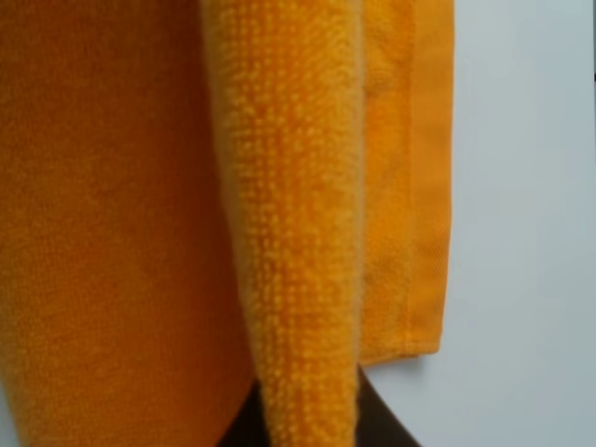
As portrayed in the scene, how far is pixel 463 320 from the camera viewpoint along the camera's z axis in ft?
0.87

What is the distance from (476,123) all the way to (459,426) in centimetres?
14.4

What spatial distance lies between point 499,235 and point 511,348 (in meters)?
0.06

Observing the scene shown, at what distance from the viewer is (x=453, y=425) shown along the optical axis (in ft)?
0.90

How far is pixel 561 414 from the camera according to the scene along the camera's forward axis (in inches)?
12.08

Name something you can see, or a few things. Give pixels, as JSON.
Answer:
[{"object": "towel", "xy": [289, 234]}]

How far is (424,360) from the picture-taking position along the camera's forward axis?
256 mm

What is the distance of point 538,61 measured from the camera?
0.26 metres

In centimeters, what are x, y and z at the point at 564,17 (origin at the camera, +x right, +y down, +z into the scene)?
(12.1, -9.5, 26.1)

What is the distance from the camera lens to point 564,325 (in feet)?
0.97

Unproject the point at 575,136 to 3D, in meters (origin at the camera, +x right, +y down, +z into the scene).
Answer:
(0.132, -0.042, 0.275)

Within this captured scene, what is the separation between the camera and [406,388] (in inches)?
10.05

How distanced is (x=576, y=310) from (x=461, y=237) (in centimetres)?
9.1

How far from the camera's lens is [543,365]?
294mm

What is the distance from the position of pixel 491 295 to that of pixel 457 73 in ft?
0.34
